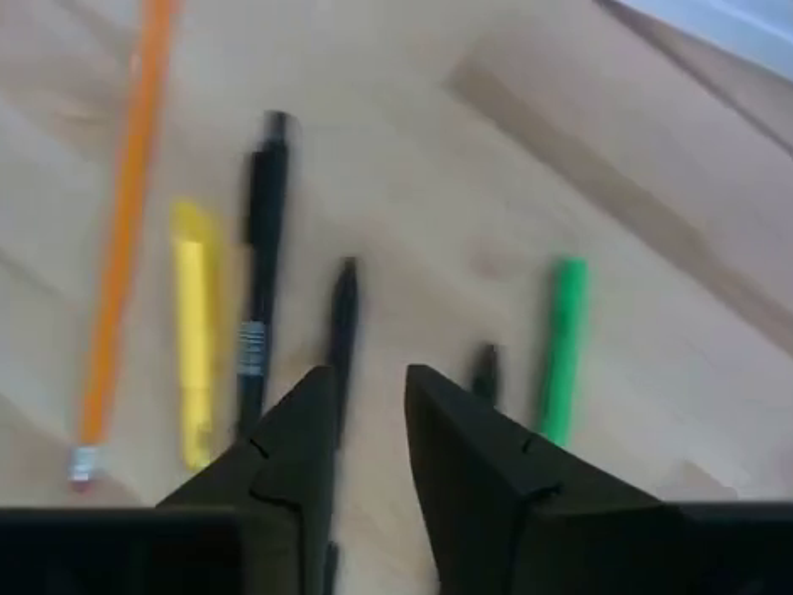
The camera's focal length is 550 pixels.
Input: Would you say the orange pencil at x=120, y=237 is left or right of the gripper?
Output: Left.
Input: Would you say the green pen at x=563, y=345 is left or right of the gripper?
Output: Right.
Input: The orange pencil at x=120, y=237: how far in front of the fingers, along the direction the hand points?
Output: About 8.3 centimetres.
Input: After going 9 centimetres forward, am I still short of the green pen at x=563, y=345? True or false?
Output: False.
